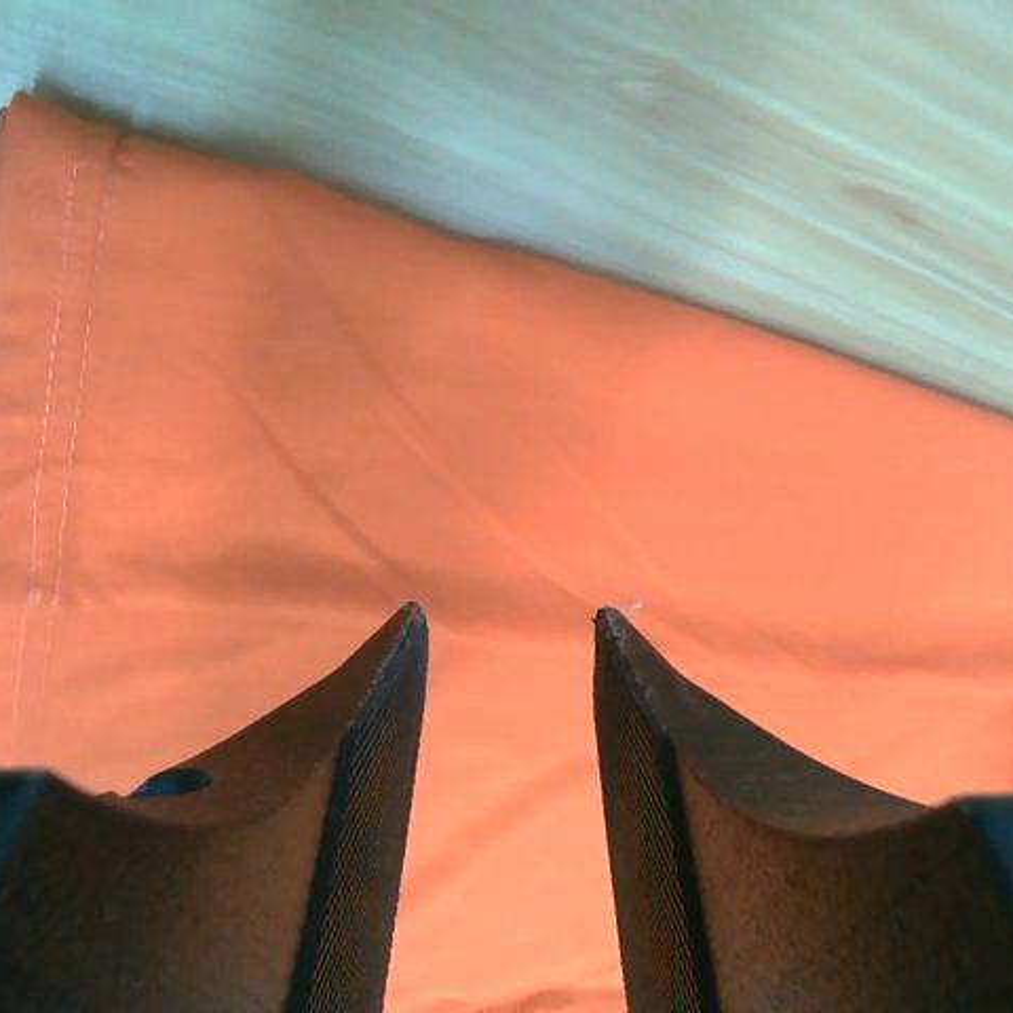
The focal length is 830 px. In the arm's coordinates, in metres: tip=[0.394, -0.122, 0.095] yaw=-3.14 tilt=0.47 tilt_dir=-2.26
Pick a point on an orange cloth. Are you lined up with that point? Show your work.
Orange cloth: at (277, 410)
Spot straight below the gripper: (416, 449)
Error right in the image: about -0.034 m
Error up in the image: about 0.015 m
Image right, in the arm's axes = (cos(yaw), sin(yaw)) = (cos(-3.14), sin(-3.14)) = (-1.000, -0.002)
Image up, in the arm's axes = (-sin(yaw), cos(yaw)) = (0.002, -1.000)
Move = error right * image right + error up * image up = -0.034 * (-1.000, -0.002) + 0.015 * (0.002, -1.000) = (0.034, -0.015) m
Target = tip + move = (0.394, -0.122) + (0.034, -0.015) = (0.428, -0.137) m
Length of the move = sqrt(0.034^2 + (-0.015)^2) = 0.037 m
Lined up (within 0.02 m)? 0.037 >= 0.02, so no
